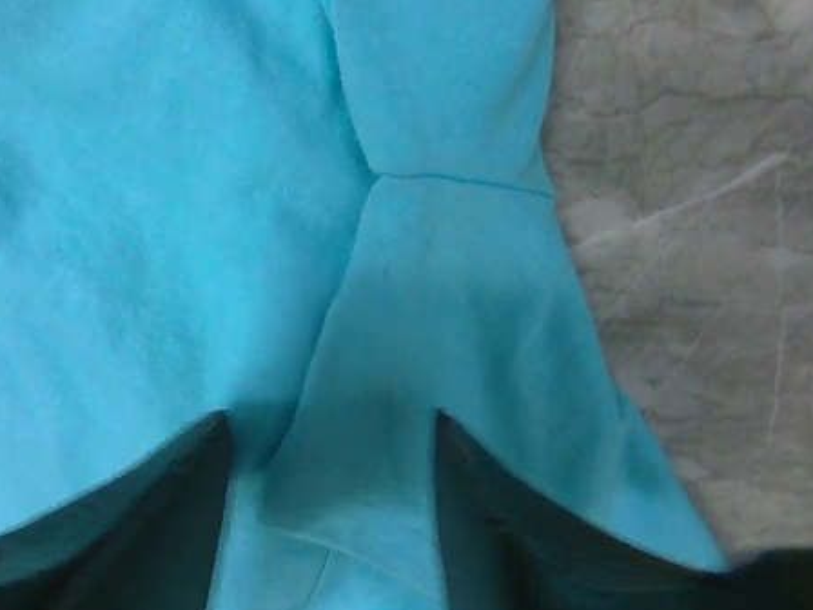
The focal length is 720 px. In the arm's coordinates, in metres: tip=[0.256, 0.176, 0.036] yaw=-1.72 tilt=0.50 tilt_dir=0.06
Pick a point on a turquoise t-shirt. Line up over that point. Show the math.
Turquoise t-shirt: at (376, 349)
Spot straight below the gripper: (328, 431)
Offset right in the picture ≈ 0.009 m
Offset up in the picture ≈ 0.018 m
Picture right, in the arm's axes = (cos(yaw), sin(yaw)) = (cos(-1.72), sin(-1.72)) = (-0.149, -0.989)
Picture up, in the arm's axes = (-sin(yaw), cos(yaw)) = (0.989, -0.149)
Move = offset right × picture right + offset up × picture up = 0.009 × (-0.149, -0.989) + 0.018 × (0.989, -0.149) = (0.016, -0.012) m
Target = tip + move = (0.256, 0.176) + (0.016, -0.012) = (0.272, 0.164) m
Distance to move = √(0.016² + (-0.012)²) = 0.02000 m
Lined up to begin with (within 0.02 m)? 0.02000 ≥ 0.02, so no
